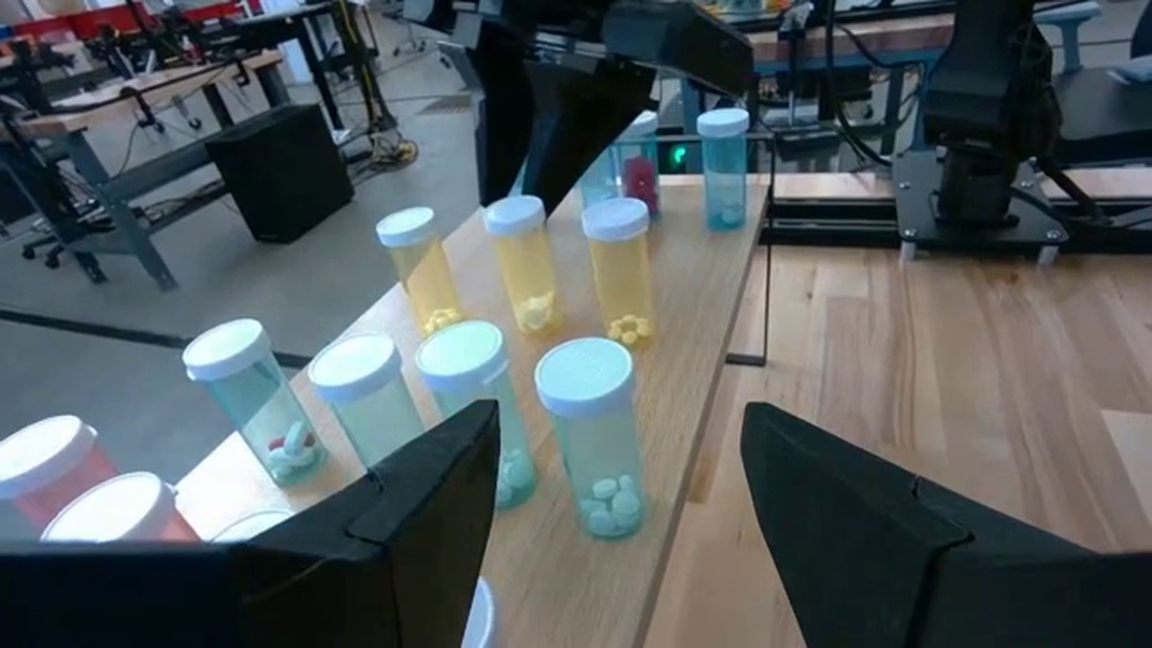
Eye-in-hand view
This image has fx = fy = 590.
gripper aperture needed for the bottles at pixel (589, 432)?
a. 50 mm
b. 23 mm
b.
